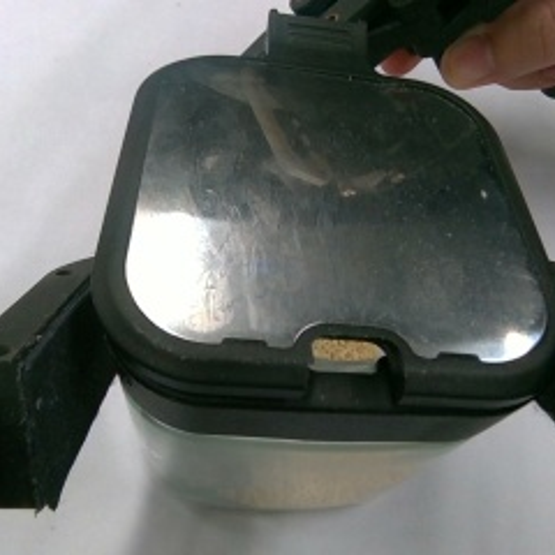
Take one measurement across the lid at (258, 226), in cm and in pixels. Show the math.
Real span ~ 6.8 cm
Edge pixels: (107, 214), (538, 250)
Apparent span = sqrt((538 - 107)**2 + (250 - 214)**2) = 433 px
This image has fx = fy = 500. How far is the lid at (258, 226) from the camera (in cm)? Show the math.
Depth = focal length * real span / apparent span = 500 * 6.8 / 433 = 7.9 cm
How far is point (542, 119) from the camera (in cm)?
25.2
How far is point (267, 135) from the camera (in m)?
0.086
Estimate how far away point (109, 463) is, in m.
0.141
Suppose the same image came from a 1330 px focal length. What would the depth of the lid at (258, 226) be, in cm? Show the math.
Depth = focal length * real span / apparent span = 1330 * 6.8 / 433 = 20.9 cm
